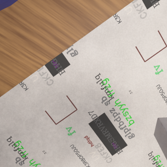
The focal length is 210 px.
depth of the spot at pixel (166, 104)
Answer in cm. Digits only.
13.9
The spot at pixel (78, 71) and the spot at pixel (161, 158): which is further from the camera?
spot at pixel (161, 158)
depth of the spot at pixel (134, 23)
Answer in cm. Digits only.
12.4
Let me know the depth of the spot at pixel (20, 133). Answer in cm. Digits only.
12.6
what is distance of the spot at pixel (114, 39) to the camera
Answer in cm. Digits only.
12.4
